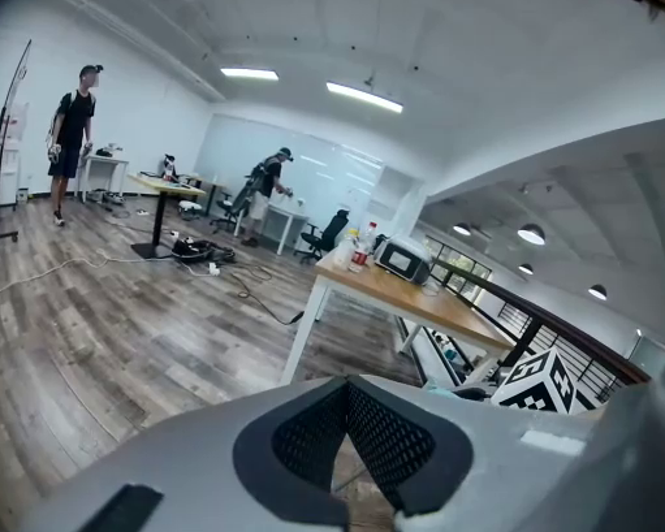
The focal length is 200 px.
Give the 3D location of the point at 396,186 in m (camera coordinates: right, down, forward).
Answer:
(1.429, -1.834, 4.209)

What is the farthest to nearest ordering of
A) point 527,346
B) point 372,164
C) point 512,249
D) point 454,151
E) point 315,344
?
point 512,249 → point 372,164 → point 454,151 → point 315,344 → point 527,346

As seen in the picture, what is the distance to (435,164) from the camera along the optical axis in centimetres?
356.4

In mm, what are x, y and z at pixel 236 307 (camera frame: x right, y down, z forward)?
(-811, 341, 1563)

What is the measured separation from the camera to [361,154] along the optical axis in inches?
150.94

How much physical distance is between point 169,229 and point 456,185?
435.5 centimetres

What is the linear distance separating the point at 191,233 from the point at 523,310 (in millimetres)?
3921

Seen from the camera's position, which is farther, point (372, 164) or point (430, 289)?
point (372, 164)

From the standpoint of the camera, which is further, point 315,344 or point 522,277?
point 522,277

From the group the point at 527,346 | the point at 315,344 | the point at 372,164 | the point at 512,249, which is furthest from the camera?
the point at 512,249

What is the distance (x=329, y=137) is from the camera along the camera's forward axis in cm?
385.2

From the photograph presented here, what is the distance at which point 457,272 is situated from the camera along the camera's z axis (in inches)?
73.92

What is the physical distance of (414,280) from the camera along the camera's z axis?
115.8cm

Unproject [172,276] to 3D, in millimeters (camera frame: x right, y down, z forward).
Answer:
(-1470, 79, 1564)

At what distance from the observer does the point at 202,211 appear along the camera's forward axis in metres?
4.180

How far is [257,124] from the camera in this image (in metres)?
3.993

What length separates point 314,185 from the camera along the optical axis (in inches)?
160.40

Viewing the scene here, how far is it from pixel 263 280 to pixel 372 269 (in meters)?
1.571

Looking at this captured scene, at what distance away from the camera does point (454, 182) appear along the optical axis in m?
2.643

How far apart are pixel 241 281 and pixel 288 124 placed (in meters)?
3.833

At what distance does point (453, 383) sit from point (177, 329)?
2112 mm

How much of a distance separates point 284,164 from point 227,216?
1652 mm

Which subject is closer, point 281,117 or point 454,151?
point 454,151
